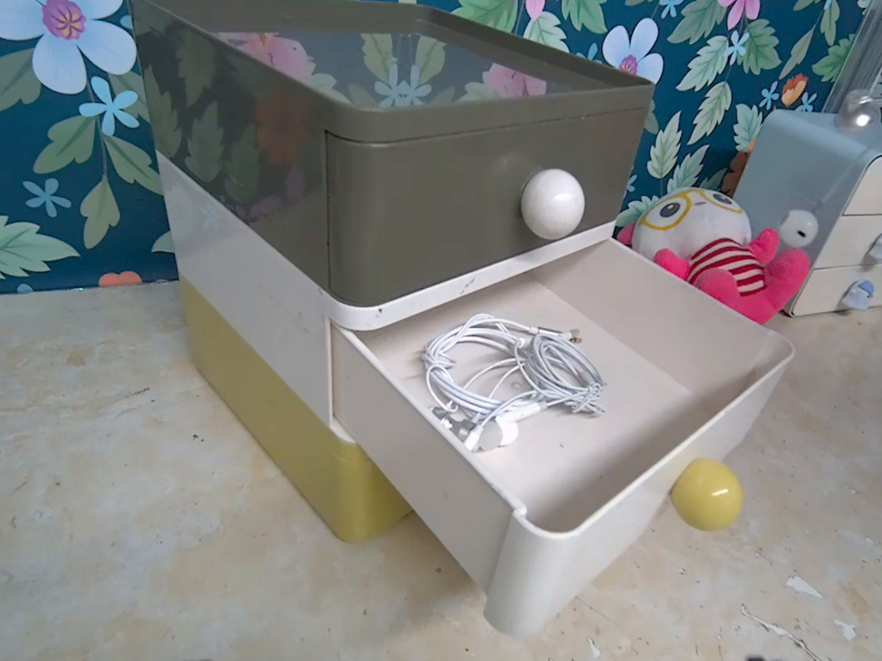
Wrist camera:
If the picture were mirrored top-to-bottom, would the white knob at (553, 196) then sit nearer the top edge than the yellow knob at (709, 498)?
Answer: no
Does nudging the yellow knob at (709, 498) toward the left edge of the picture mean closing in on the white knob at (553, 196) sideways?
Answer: yes
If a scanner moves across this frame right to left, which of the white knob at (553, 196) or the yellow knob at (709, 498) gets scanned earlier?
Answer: the yellow knob
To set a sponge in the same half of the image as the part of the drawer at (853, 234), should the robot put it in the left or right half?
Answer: right
